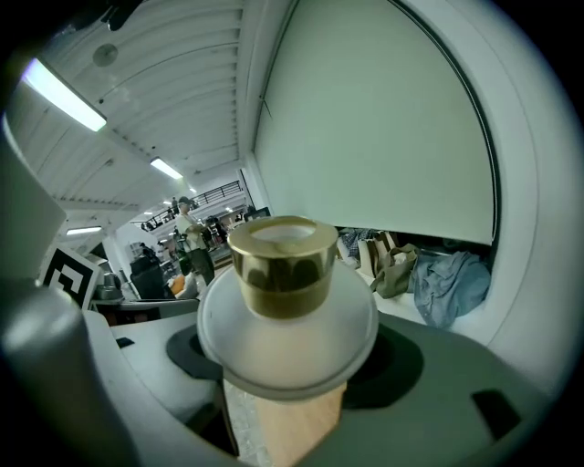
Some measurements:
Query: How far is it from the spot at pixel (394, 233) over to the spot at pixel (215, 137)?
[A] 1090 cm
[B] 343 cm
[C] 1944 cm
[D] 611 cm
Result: B
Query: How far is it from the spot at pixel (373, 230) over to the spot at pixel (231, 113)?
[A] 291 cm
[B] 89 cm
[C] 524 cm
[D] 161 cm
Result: A
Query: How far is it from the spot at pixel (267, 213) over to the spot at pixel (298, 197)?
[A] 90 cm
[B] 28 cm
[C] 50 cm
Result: C
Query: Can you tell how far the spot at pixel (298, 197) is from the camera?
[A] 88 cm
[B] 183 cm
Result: B
